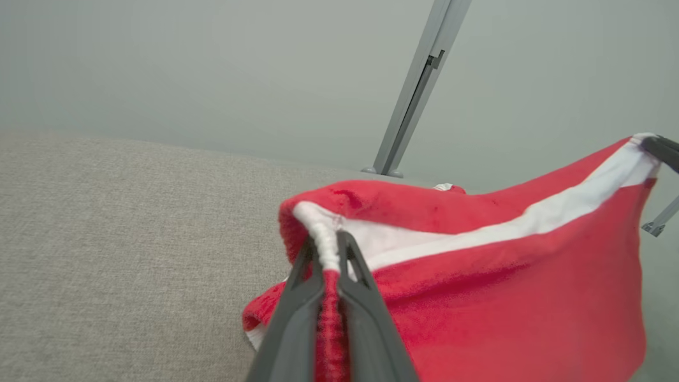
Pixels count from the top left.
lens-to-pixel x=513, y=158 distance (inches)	31.2
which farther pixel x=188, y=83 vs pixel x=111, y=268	pixel x=188, y=83
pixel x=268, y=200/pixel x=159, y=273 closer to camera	pixel x=159, y=273
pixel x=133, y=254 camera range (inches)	7.7
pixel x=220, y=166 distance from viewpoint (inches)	12.8
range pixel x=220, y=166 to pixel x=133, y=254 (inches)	5.8
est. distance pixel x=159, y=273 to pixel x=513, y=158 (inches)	32.5
